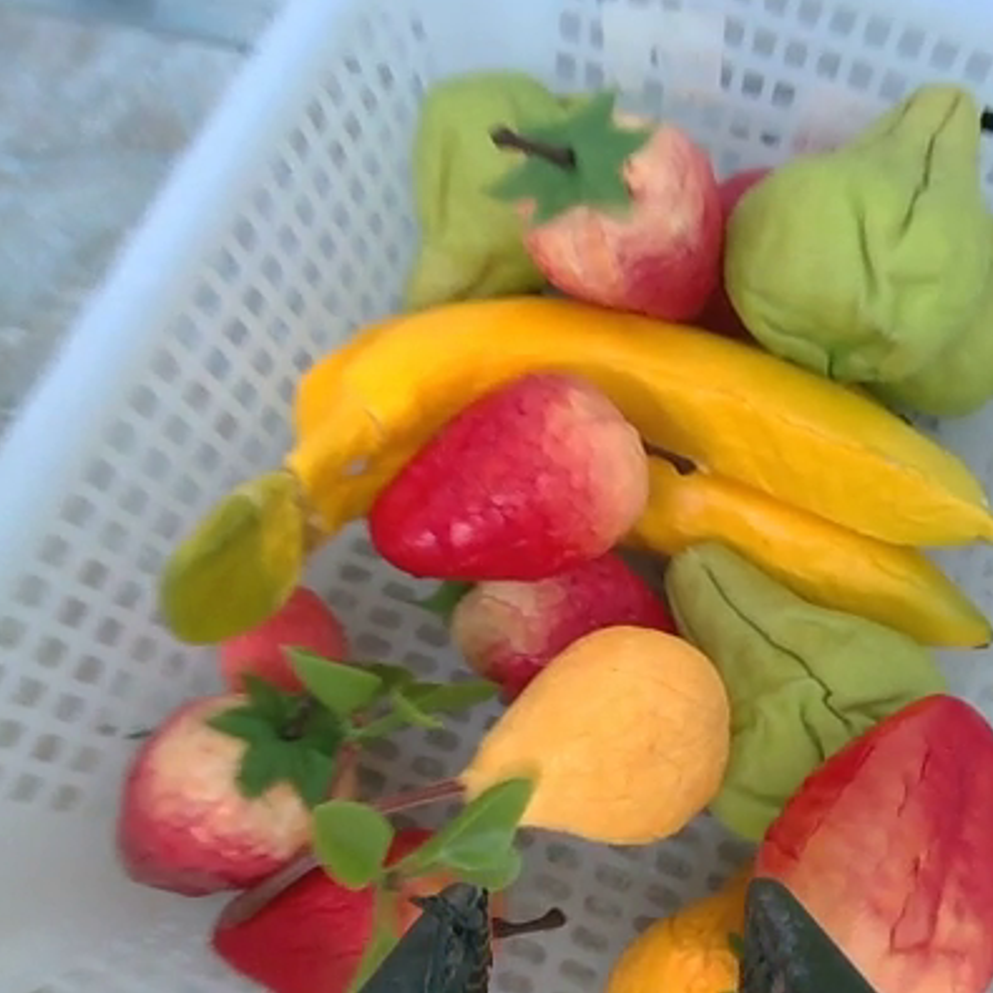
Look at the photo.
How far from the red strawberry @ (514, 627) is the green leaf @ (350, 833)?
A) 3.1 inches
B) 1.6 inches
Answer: A
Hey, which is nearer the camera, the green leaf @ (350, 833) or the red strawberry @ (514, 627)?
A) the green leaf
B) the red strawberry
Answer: A
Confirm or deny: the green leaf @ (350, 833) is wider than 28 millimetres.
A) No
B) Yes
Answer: A
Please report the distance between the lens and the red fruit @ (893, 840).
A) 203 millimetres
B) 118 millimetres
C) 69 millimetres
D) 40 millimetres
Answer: A
